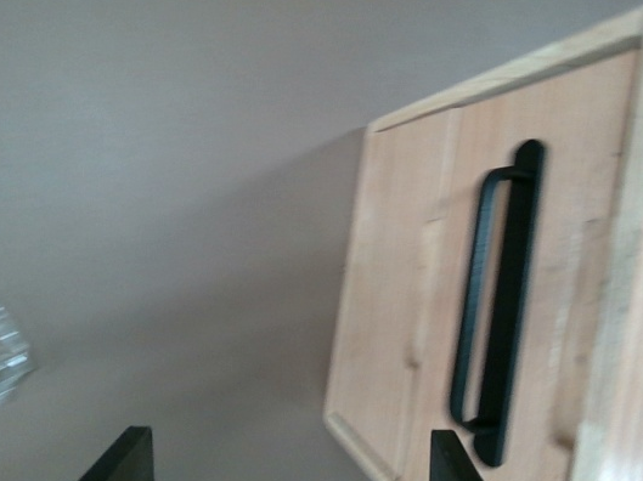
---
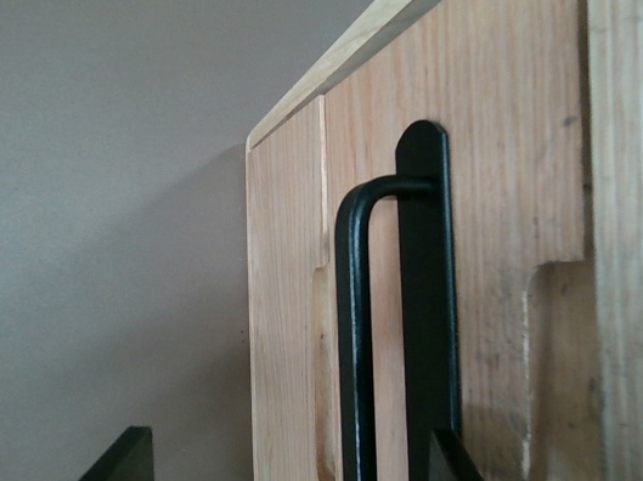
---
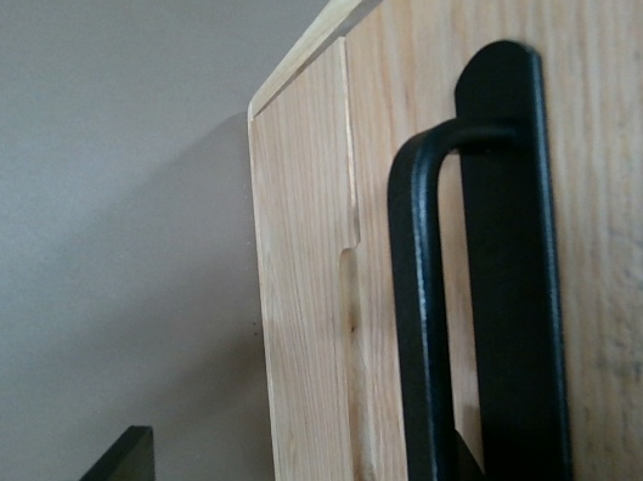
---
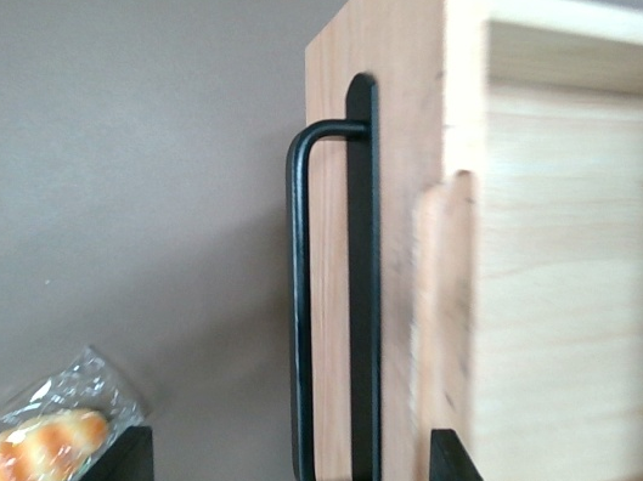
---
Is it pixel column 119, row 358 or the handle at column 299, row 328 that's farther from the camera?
pixel column 119, row 358
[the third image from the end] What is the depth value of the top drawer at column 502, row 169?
~0.128 metres
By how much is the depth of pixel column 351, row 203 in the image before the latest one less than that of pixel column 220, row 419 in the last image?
0.234 metres
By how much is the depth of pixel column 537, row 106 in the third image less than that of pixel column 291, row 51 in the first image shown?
0.379 metres
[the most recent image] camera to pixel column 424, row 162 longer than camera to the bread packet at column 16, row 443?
nope
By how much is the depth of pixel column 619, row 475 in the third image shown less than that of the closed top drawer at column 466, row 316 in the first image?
0.189 metres
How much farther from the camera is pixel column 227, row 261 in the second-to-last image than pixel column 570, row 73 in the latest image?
0.100 metres
